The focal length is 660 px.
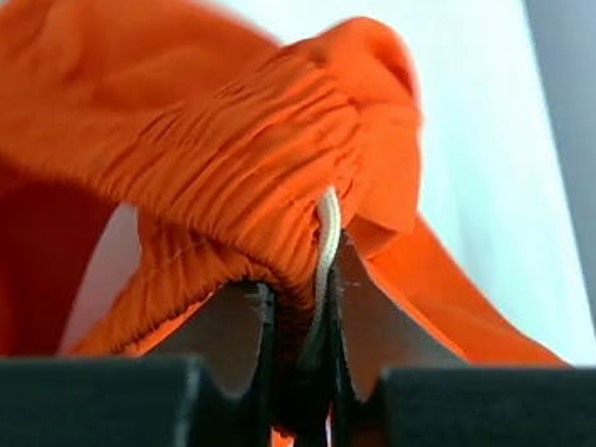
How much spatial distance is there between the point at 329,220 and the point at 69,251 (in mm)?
195

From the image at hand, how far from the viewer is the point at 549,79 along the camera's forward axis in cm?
80.6

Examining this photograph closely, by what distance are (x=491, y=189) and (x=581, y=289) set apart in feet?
0.753

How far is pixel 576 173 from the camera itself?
81.7cm

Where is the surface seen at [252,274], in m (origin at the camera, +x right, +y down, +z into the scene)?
(-0.008, 0.008, 0.112)

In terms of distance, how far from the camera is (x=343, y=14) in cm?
50.7

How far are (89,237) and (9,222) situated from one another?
3.4 centimetres

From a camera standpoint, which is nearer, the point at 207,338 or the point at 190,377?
the point at 190,377

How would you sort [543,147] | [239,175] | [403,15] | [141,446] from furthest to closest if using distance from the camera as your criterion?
[543,147] > [403,15] > [239,175] > [141,446]

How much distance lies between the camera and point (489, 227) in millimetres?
643

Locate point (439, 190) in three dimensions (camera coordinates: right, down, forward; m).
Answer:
(0.127, -0.030, 0.586)

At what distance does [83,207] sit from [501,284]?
0.474m

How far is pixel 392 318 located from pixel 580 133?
2.616 feet

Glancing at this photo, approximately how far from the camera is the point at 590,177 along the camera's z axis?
80.7cm

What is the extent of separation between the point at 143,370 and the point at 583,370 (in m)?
0.023

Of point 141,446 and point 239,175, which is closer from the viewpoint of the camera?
point 141,446

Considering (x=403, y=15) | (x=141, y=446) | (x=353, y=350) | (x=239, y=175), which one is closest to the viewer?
(x=141, y=446)

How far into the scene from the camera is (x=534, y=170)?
726 millimetres

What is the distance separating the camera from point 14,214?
0.929 feet

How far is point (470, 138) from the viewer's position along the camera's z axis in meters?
0.633

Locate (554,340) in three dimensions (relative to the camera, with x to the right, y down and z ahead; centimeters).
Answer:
(28.3, 12.7, 72.8)

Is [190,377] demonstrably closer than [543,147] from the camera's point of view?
Yes

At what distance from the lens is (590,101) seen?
2.561 ft
